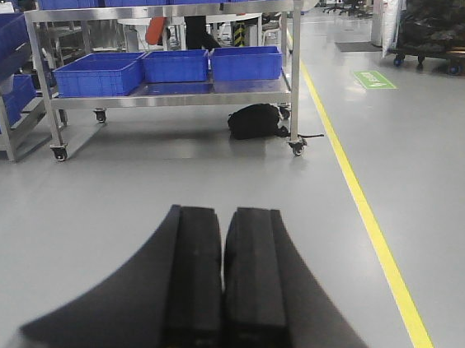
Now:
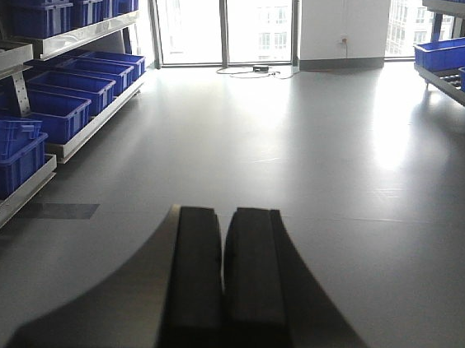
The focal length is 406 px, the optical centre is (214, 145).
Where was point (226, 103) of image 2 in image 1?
hidden
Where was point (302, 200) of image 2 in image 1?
[302, 173]
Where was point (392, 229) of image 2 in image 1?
[379, 195]
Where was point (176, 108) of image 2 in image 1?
hidden
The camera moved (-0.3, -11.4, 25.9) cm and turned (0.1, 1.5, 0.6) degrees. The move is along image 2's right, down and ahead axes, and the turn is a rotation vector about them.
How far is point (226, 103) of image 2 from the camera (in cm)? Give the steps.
Same point in image 1: hidden, so can't triangulate
Estimated depth ≈ 347.7 cm
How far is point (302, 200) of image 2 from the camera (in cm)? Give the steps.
Same point in image 1: (302, 173)
Lens distortion: small
Without the rotation = (302, 173) rotated by (-0.1, -1.5, -0.6) degrees = (291, 173)
Shift in y = 173 − 200 = -27 px
Pixels from centre = 173 − 145 = 28 px
Depth = (focal length × move down − pixels from centre × move ahead) ÷ shift = (406 × (-11.4) − 28 × 25.9) ÷ (-27) = (-4628.4 − 725.2) ÷ (-27) = -5353.6 ÷ (-27) = 198.3 cm
